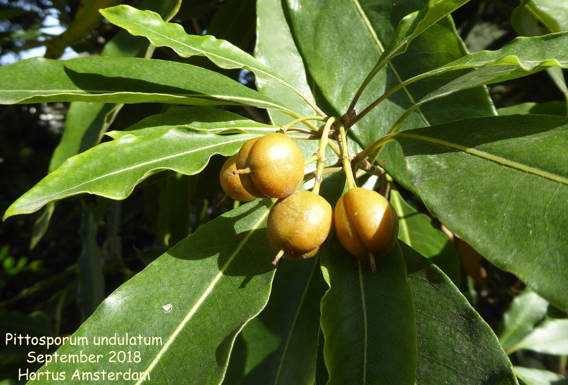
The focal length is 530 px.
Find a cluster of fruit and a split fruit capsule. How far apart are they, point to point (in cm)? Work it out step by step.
Cluster of fruit: pixel (307, 208), depth ≈ 8.5 cm
Split fruit capsule: pixel (366, 224), depth ≈ 8.4 cm
Gap across the image ≈ 1.0 cm
Depth gap = 8.5 − 8.4 = 0.1 cm
Total distance = √(gap across the image² + depth gap²) = √(1.0² + 0.1²) = 1.0 cm
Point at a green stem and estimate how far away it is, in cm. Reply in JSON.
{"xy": [322, 154], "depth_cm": 9.3}
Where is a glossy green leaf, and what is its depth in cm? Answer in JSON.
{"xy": [128, 164], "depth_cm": 9.3}
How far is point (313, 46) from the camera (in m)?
0.129
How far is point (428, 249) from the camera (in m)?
0.147
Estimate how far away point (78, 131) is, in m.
0.142
